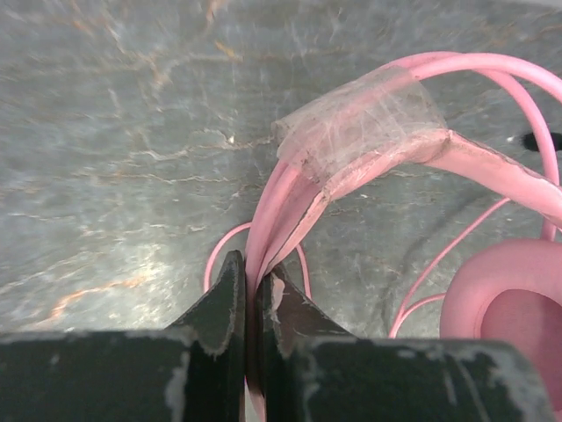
distance camera to the surface at (x=26, y=95) - 11.1 in
nearest to cam (the surface at (x=446, y=155)|the surface at (x=164, y=47)) - the surface at (x=446, y=155)
the surface at (x=249, y=59) → the surface at (x=96, y=127) length - 5.3 in
estimated depth of the surface at (x=96, y=127) - 11.5 in
